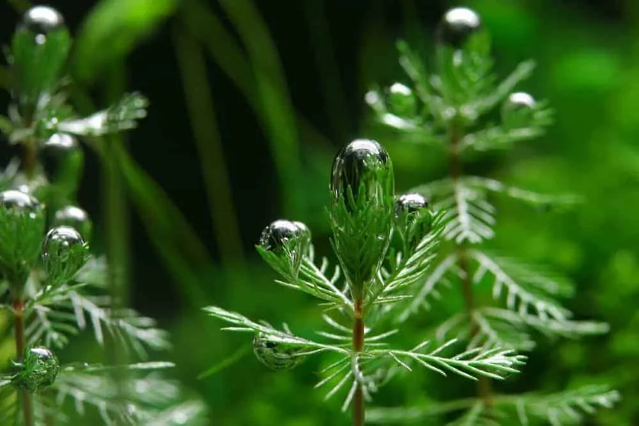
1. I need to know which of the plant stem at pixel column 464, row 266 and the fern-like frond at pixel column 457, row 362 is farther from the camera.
the plant stem
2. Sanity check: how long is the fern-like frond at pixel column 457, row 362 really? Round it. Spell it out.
two centimetres
